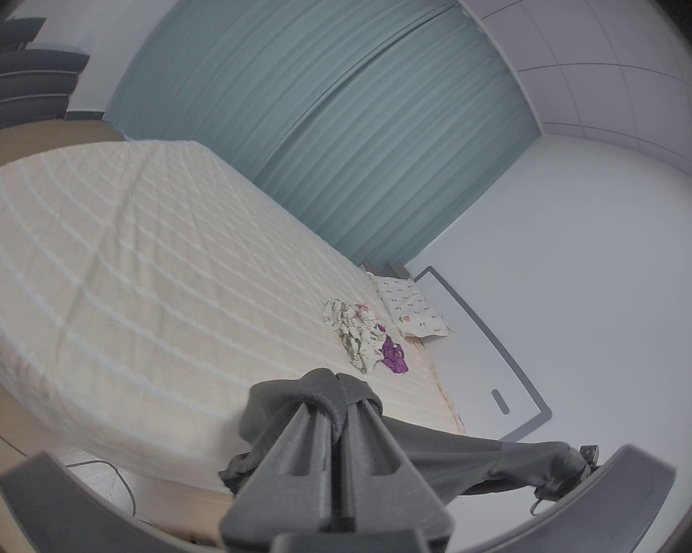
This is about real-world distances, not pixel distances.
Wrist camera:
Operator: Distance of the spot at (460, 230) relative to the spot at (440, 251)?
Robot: approx. 0.9 ft
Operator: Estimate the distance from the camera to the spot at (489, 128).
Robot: approx. 5.1 ft
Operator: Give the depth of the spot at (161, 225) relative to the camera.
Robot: approx. 1.4 ft
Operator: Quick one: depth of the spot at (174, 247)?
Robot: approx. 1.4 ft
